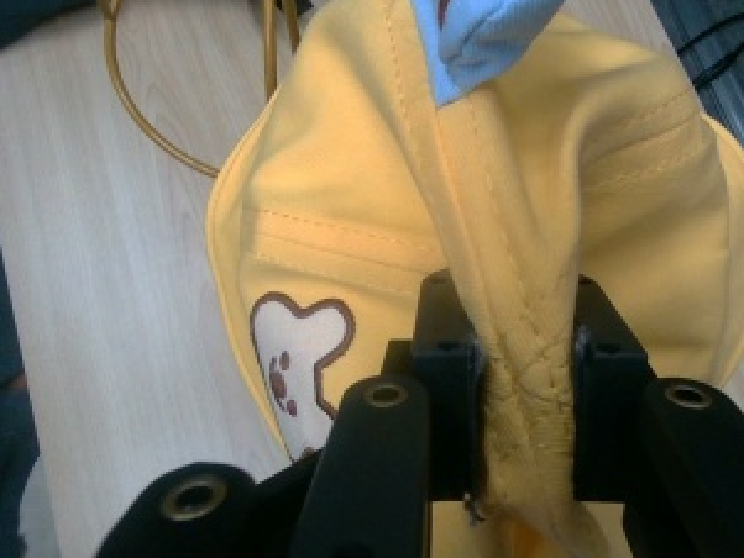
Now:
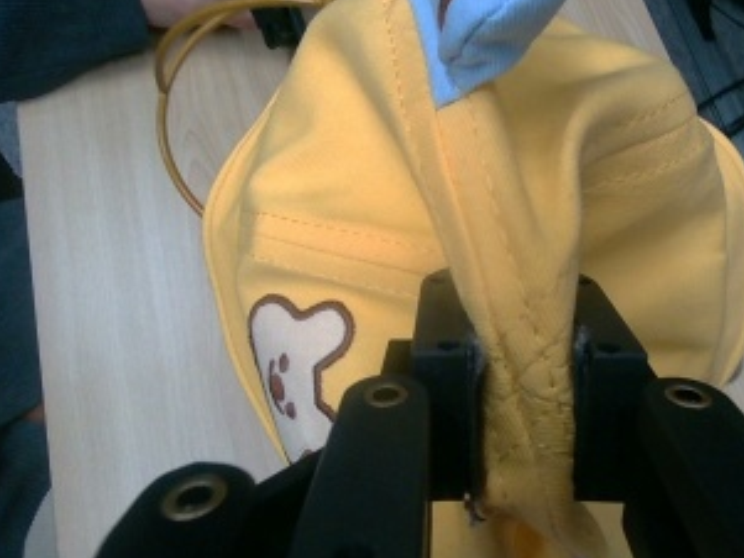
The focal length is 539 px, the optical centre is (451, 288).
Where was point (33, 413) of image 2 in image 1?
[15, 383]
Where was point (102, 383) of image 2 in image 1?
[82, 344]
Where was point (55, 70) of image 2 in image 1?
[2, 25]
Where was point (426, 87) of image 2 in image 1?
moved
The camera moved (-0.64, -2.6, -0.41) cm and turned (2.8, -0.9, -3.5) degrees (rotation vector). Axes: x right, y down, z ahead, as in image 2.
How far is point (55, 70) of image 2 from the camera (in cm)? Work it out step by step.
Same point in image 1: (2, 25)
Lens distortion: small
Corrected for the turn = (2, 25) rotated by (-2.8, 0.9, 3.5) degrees = (42, 34)
Parallax in y = 34 − 70 = -36 px
Pixels from centre = 34 − 288 = -254 px
Depth = (focal length × move down − pixels from centre × move ahead) / parallax = (539 × (-2.6) − (-254) × (-0.41)) / (-36) = (-1401.4 − 104.14) / (-36) = -1505.54 / (-36) = 41.8 cm
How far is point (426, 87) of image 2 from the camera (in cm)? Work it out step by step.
Same point in image 1: it moved, so can't triangulate
Depth ≈ 8.5 cm
